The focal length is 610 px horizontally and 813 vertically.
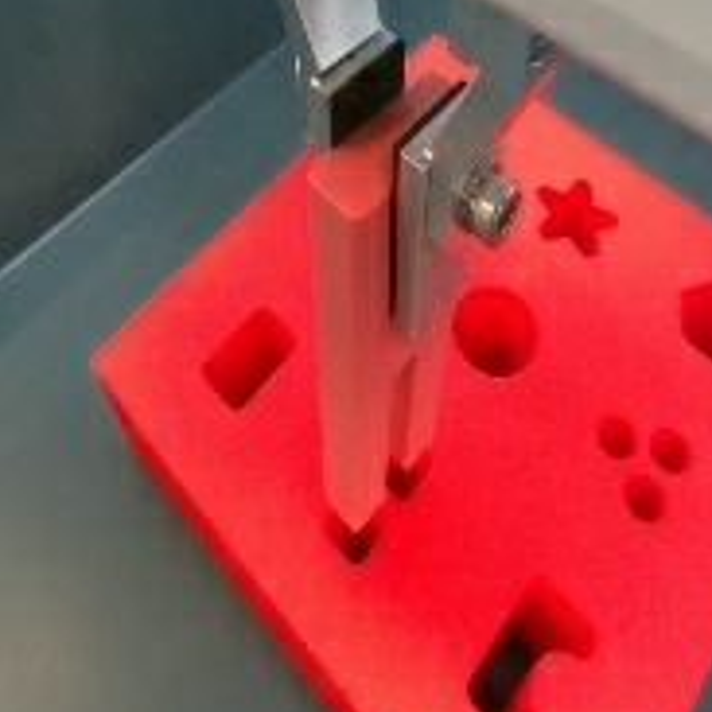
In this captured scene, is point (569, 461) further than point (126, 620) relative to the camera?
No

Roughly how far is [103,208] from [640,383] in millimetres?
292

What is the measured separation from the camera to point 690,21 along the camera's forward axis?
0.211 ft

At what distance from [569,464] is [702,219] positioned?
0.405 ft

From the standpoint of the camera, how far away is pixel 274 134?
380mm

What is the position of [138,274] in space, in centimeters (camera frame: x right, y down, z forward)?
(-11.8, -3.3, 33.0)

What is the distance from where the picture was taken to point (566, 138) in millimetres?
302

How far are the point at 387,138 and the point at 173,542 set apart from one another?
7.27 inches

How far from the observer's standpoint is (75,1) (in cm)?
32.0

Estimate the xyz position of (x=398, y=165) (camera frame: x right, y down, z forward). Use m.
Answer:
(0.008, -0.028, 0.119)

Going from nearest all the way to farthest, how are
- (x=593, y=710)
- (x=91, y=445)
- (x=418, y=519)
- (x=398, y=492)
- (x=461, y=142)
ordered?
(x=461, y=142) → (x=593, y=710) → (x=418, y=519) → (x=398, y=492) → (x=91, y=445)

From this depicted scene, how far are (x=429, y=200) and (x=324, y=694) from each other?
0.526 feet

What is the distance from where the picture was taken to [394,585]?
0.203 metres

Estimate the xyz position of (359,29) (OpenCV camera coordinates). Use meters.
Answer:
(0.001, -0.050, 0.127)

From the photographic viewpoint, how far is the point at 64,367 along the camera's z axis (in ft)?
0.995

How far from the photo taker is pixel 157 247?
1.111 feet

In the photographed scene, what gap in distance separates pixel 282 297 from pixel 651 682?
6.82 inches

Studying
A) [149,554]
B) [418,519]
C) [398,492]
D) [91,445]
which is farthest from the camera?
[91,445]

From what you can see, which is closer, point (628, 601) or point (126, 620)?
point (628, 601)

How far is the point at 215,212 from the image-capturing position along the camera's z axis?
1.151 feet

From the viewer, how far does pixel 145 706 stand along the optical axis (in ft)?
0.761

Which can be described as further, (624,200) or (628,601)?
(624,200)

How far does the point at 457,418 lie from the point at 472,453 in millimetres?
12
